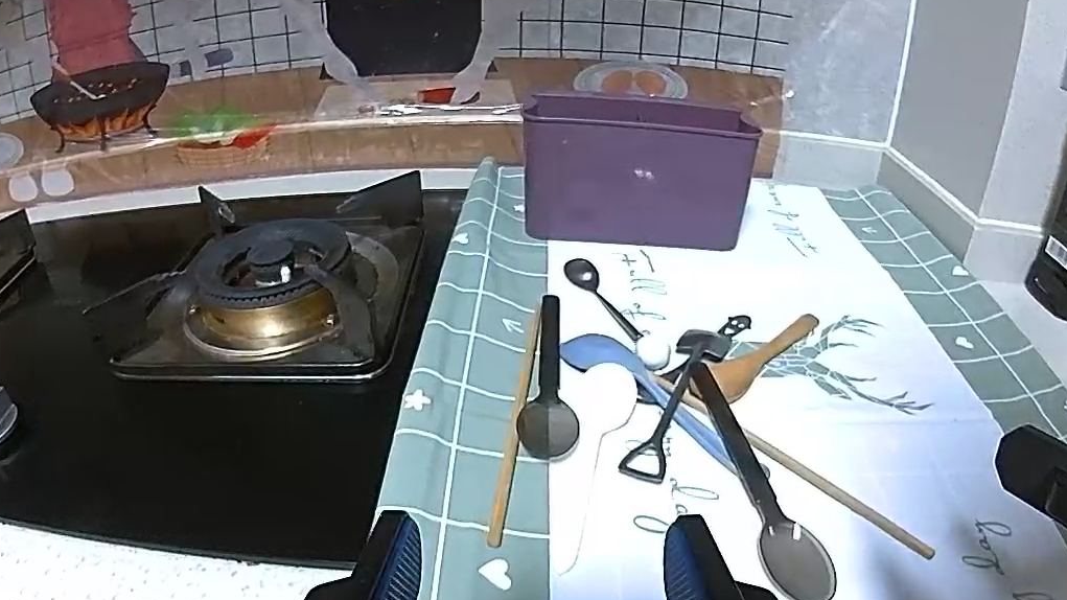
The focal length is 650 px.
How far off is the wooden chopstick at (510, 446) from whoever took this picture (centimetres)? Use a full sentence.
The wooden chopstick at (510, 446) has a depth from the camera of 33.1 cm.
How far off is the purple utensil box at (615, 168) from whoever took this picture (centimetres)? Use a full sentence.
The purple utensil box at (615, 168) has a depth from the camera of 48.5 cm.
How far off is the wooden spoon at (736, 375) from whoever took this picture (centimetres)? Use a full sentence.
The wooden spoon at (736, 375) has a depth from the camera of 38.3 cm.
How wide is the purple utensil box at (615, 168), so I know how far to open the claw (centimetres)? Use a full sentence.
The real width of the purple utensil box at (615, 168) is roughly 18.0 cm.
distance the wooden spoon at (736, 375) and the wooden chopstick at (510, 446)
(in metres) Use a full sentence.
The segment joining the wooden spoon at (736, 375) and the wooden chopstick at (510, 446) has a length of 0.150 m.
